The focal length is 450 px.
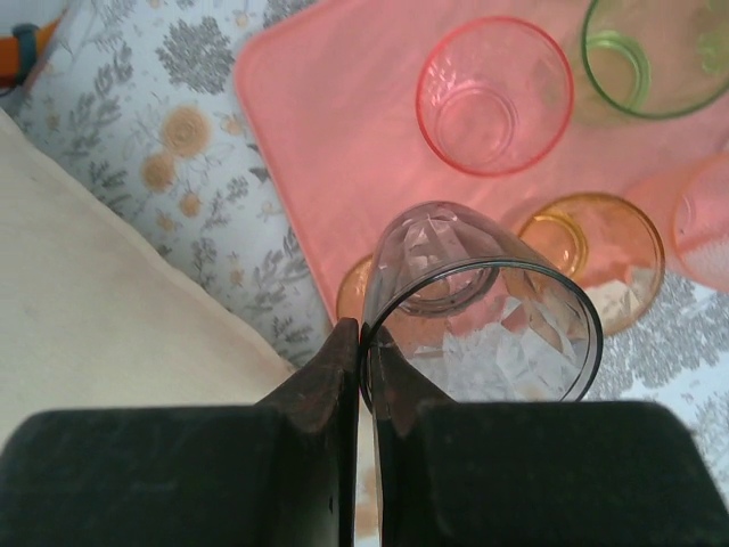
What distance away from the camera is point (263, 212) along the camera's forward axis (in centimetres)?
36.1

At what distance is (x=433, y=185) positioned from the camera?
33.8 cm

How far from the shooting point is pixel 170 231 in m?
0.373

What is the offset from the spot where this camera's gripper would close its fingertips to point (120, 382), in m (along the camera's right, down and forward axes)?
(-0.134, 0.041, 0.096)

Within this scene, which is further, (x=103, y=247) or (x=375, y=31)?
(x=375, y=31)

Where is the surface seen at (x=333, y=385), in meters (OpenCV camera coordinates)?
(-0.005, 0.022, 0.088)

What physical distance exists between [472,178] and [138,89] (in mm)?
276

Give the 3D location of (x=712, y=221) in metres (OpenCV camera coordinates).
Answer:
(0.253, -0.038, 0.316)

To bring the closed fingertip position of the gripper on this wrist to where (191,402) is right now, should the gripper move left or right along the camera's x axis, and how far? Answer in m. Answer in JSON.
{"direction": "left", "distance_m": 0.097}

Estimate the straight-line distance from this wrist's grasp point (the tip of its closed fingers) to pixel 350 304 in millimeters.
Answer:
209

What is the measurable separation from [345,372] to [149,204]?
334 mm

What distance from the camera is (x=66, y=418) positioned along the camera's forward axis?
33 millimetres

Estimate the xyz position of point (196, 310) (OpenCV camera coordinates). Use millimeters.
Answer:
(-103, 23, 279)

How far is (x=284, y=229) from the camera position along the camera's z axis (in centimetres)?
36.1

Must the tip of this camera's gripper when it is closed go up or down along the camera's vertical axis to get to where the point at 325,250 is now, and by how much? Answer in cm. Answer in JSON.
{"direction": "up", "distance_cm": 3.8}

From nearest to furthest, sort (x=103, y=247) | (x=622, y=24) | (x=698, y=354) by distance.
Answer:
(x=103, y=247) → (x=622, y=24) → (x=698, y=354)

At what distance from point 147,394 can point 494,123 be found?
0.957 ft

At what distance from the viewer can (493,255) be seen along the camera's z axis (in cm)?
12.7

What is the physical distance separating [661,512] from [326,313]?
34.2 cm

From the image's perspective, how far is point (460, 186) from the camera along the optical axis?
1.101 ft

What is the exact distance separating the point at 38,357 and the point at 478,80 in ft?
1.092

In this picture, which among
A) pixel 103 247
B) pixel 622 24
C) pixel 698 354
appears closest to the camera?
pixel 103 247

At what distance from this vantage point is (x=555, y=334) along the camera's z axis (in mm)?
153

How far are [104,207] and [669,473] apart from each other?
33.1cm

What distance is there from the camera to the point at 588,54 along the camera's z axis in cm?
31.0

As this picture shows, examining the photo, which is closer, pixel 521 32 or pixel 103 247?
pixel 103 247

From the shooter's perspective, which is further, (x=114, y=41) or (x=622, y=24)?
(x=114, y=41)
